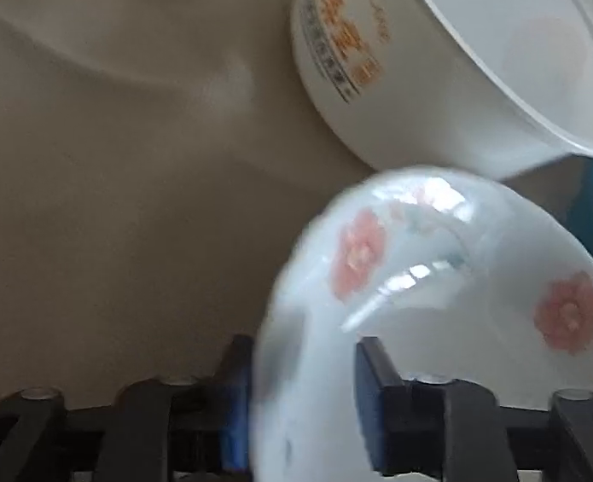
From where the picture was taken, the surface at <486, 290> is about 207 mm away.
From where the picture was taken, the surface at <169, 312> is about 175 mm away.
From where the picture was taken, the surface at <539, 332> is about 212 mm away.
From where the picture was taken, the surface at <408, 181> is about 178 mm away.
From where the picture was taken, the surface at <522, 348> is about 210 mm away.
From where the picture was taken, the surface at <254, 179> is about 211 mm away.
